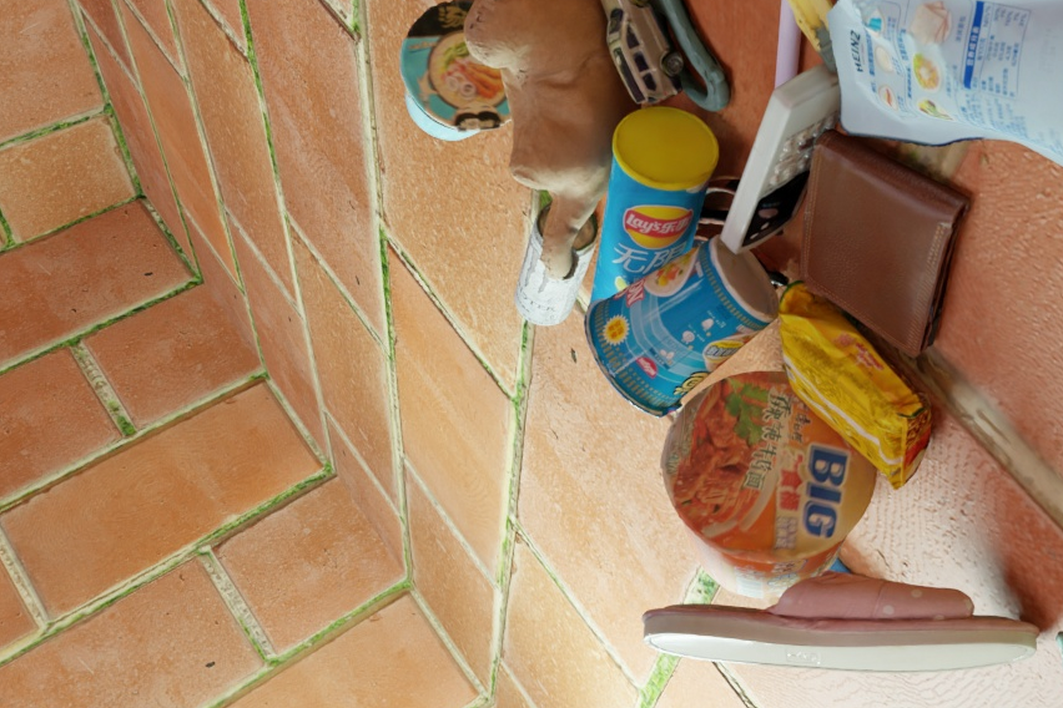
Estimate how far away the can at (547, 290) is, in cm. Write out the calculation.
Edges: (549, 205), (524, 318)
Physical span: about 10.6 cm
Span in pixels = sqrt((549 - 524)^2 + (318 - 205)^2) = 116 px
Focal length: about 1140 px
Distance = focal length * physical span / span in pixels = 1140 * 10.6 / 116 = 104.2 cm
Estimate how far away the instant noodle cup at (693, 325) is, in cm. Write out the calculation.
Edges: (603, 374), (770, 279)
Physical span: about 13.3 cm
Span in pixels = sqrt((770 - 603)^2 + (374 - 279)^2) = 192 px
Distance = focal length * physical span / span in pixels = 1140 * 13.3 / 192 = 79.0 cm
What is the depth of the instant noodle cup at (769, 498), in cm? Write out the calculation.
Edges: (684, 404), (833, 562)
Physical span: about 16.0 cm
Span in pixels = sqrt((833 - 684)^2 + (562 - 404)^2) = 217 px
Distance = focal length * physical span / span in pixels = 1140 * 16.0 / 217 = 84.1 cm
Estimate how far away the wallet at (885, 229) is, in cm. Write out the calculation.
Edges: (825, 133), (918, 355)
Physical span: about 14.5 cm
Span in pixels = sqrt((918 - 825)^2 + (355 - 133)^2) = 241 px
Distance = focal length * physical span / span in pixels = 1140 * 14.5 / 241 = 68.6 cm
